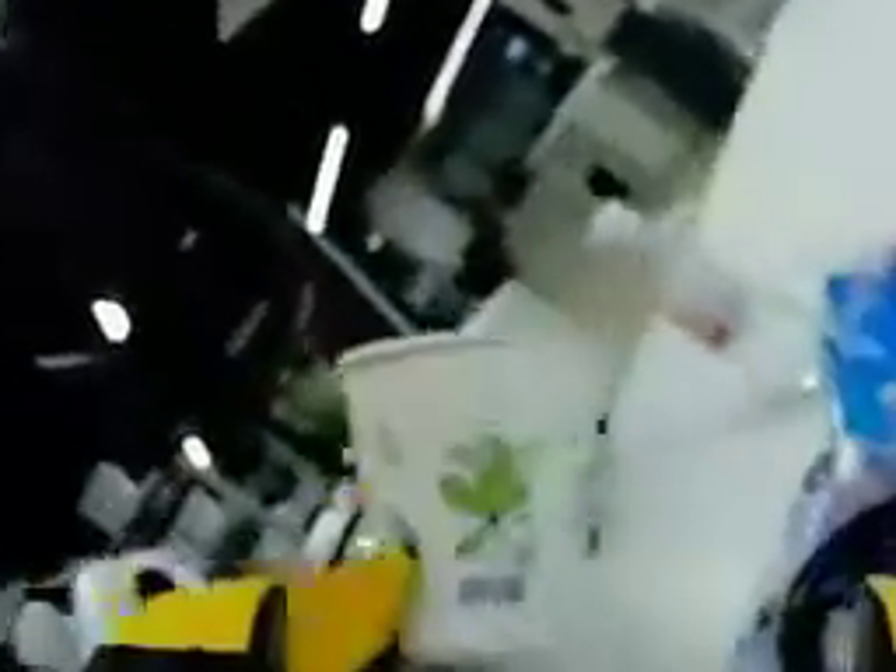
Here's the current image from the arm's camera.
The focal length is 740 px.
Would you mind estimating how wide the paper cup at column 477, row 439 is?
5.3 cm

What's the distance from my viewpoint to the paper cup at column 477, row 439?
18.1 cm

